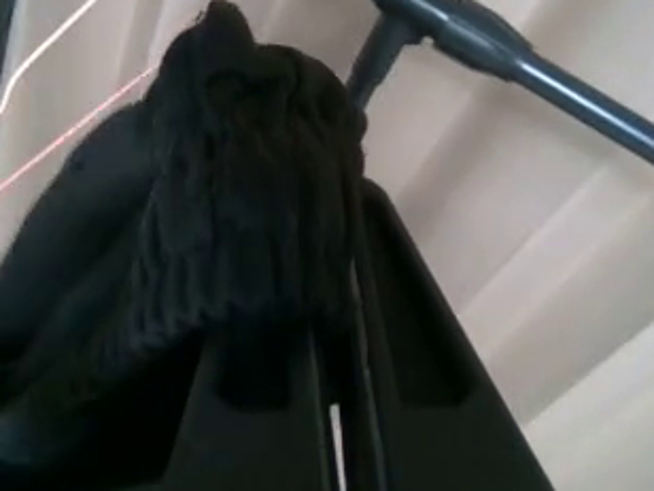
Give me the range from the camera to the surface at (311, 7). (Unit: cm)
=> 66.0
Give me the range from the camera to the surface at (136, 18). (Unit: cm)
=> 74.2
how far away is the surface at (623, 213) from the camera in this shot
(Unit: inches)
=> 26.7
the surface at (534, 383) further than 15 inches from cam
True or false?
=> True.
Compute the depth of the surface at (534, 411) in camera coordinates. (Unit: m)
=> 0.838
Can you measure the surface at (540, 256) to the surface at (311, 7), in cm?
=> 33.8
